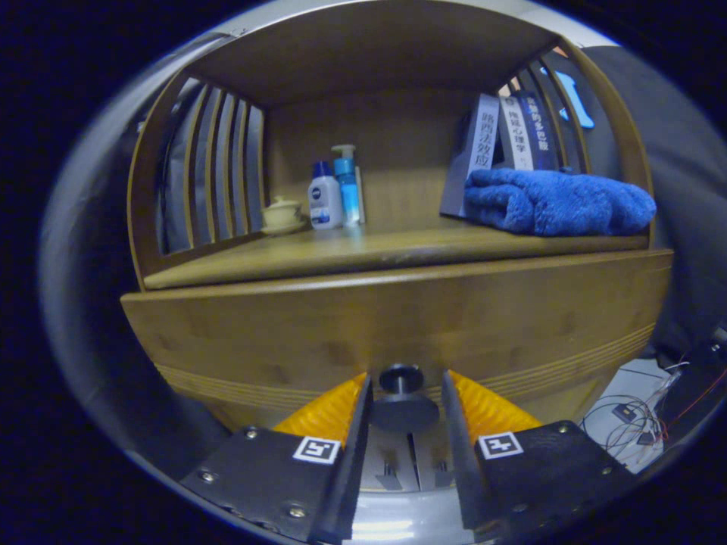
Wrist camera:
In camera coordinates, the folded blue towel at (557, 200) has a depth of 0.123 m.
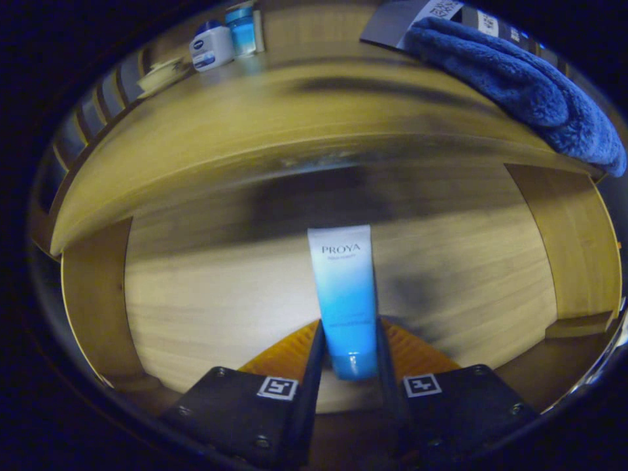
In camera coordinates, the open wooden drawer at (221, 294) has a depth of 0.155 m.
